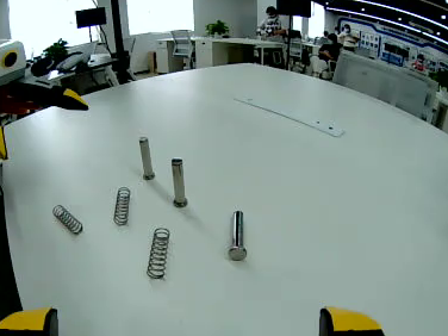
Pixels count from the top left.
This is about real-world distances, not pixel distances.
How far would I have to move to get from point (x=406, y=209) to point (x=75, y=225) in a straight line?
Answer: About 44.1 cm.
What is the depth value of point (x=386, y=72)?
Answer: About 87.3 cm.
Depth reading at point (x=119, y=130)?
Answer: About 47.5 cm.
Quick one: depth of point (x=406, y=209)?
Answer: About 29.9 cm.
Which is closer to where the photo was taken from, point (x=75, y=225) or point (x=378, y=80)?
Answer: Point (x=75, y=225).
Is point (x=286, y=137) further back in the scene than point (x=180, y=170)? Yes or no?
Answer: Yes.
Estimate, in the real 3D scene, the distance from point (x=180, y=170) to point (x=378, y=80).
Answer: About 105.6 cm.
